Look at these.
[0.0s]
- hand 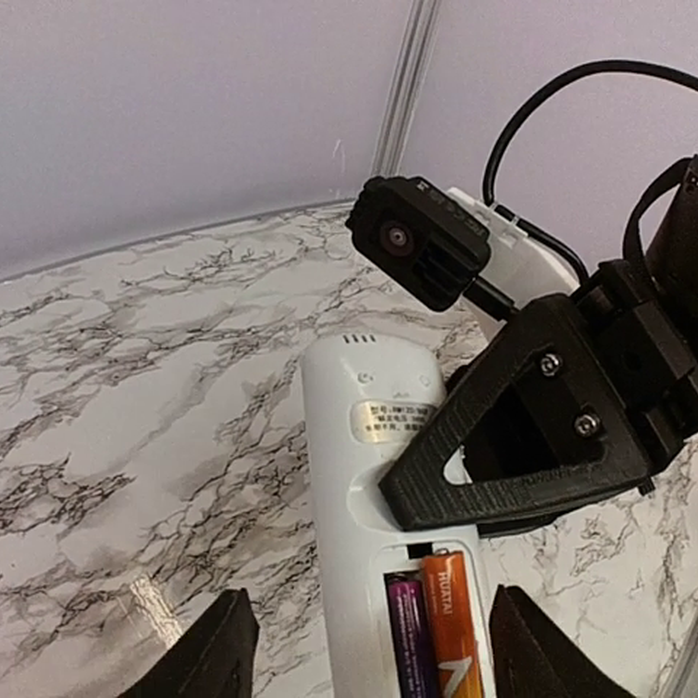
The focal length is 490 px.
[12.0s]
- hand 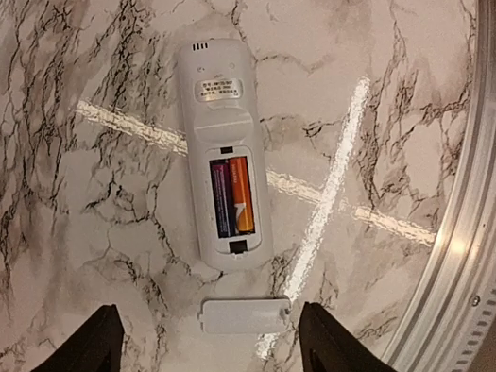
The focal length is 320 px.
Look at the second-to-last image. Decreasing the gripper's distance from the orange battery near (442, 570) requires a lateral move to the right.
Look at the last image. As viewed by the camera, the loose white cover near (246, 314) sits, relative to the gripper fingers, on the right.
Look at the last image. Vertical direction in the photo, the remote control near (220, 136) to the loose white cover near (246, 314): down.
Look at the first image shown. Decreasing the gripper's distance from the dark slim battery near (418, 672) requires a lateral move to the right.
